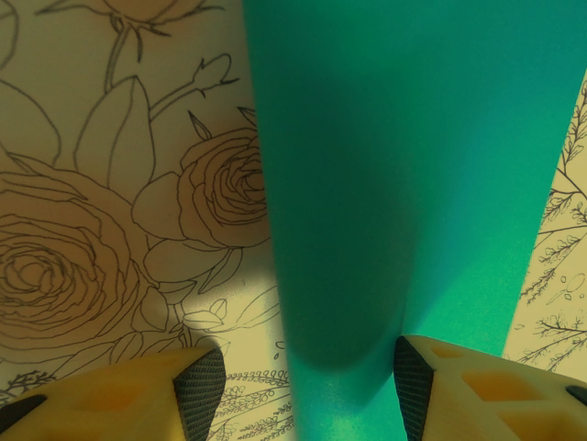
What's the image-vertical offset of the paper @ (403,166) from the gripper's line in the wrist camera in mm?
up: 48
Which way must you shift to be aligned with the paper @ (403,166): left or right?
right
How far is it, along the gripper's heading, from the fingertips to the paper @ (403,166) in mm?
9
